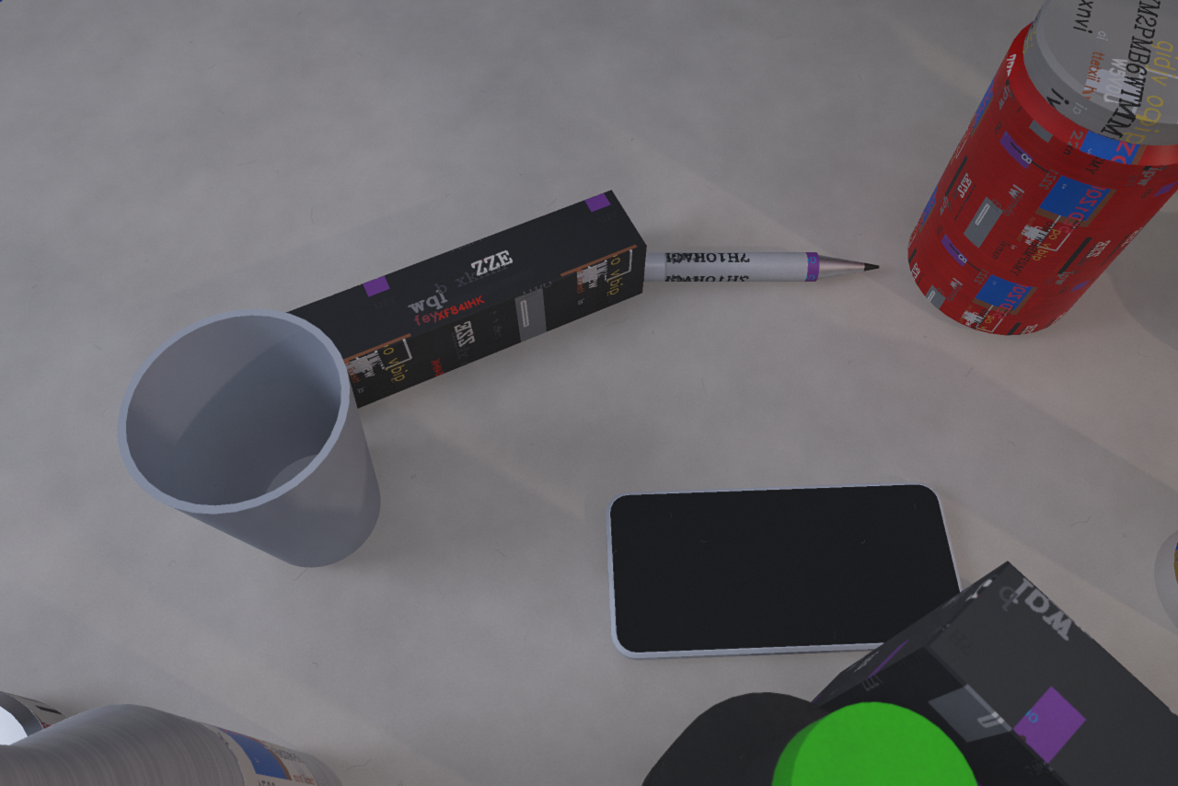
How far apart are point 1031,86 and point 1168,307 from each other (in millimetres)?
187

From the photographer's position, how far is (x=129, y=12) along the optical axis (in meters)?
0.558

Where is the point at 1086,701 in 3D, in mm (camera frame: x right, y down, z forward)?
(117, 73, 203)

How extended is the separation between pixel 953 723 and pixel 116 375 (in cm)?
40.6

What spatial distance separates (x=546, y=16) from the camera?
1.820 ft

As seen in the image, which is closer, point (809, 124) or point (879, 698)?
point (879, 698)

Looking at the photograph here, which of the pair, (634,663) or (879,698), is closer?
(879,698)

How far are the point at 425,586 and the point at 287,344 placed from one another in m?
0.124

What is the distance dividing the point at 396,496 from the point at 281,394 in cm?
7.3

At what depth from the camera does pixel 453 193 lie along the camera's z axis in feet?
1.600

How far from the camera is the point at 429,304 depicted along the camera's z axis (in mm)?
403

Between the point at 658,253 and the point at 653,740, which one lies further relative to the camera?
the point at 658,253

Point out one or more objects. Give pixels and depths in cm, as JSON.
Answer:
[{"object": "phone", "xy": [774, 569], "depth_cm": 38.0}, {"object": "cup", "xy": [254, 435], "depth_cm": 37.9}]

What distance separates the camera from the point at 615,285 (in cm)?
43.7

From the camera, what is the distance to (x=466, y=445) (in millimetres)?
416

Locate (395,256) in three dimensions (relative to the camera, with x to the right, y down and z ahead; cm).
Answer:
(-10.5, -7.4, 46.8)

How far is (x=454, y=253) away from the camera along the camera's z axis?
0.416 meters

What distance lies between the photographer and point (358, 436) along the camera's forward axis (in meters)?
0.331
